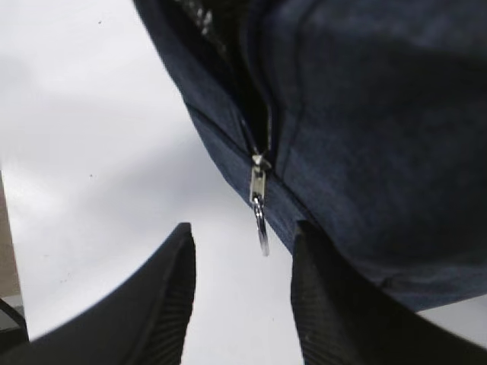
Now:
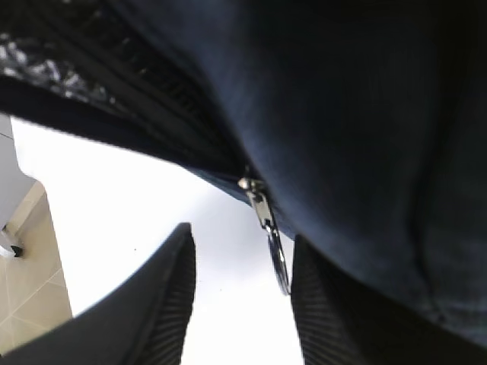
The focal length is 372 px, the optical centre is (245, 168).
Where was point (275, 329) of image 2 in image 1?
[234, 271]
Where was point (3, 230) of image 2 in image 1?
out of view
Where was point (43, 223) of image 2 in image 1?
out of view
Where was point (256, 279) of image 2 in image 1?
[223, 229]
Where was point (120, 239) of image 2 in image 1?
[82, 172]
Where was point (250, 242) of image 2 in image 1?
[221, 197]
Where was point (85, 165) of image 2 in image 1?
[47, 91]
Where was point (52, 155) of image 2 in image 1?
[4, 71]
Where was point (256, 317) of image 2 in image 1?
[218, 260]
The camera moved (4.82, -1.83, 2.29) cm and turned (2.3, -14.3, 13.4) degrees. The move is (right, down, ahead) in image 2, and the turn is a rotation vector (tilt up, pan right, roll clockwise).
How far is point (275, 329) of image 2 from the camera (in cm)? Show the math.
Match in image 1: (234, 271)
Lens distortion: small
Without the rotation = (234, 271) rotated by (-2.3, 14.3, -13.4) degrees = (355, 279)
Shift in x = 355 - 275 = 80 px
Pixels from centre = 355 - 245 = 110 px
Depth = (focal length * move right - pixels from centre * move ahead) / shift = (372 * 4.82 - 110 * 2.29) / 80 = (1793.04 - 251.9) / 80 = 1541.14 / 80 = 19.3 cm
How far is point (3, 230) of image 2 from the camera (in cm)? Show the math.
Match in image 1: out of view, so can't triangulate
Depth by eye: about 175.7 cm
